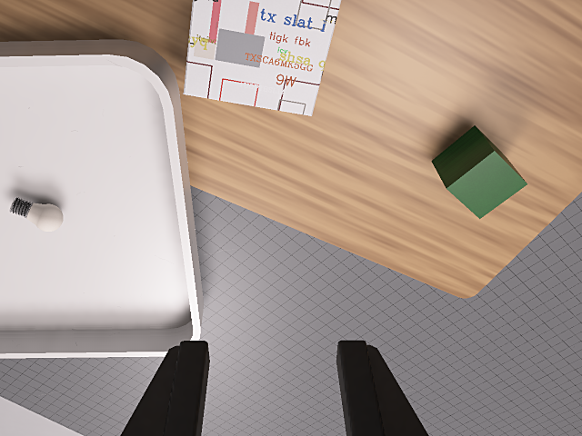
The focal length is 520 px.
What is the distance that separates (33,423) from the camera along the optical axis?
1.626m

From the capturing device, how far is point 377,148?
35.3 cm

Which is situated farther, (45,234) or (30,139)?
(45,234)

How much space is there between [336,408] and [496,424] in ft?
0.546

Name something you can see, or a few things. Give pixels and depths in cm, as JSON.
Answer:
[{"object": "tray", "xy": [41, 154], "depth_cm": 34.0}, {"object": "block", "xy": [477, 173], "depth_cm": 32.6}, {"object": "box", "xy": [259, 52], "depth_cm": 27.8}, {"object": "bulb", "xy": [38, 213], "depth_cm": 34.9}]

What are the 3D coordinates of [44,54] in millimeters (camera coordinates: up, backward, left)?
(90, -279, 135)

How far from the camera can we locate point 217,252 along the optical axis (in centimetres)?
40.1

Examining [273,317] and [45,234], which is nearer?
[45,234]

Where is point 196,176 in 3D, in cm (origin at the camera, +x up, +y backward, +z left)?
(2.9, -35.9, 6.5)

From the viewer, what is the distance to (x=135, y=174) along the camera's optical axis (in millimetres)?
352

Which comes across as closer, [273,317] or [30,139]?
[30,139]

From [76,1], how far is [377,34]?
174 millimetres

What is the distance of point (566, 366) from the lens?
0.496 m

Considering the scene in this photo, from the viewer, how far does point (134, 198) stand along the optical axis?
363 mm

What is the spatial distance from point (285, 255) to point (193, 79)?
168 mm

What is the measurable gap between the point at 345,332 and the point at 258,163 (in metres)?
0.185

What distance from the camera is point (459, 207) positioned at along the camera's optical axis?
384mm

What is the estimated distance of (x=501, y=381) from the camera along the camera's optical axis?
0.506 meters
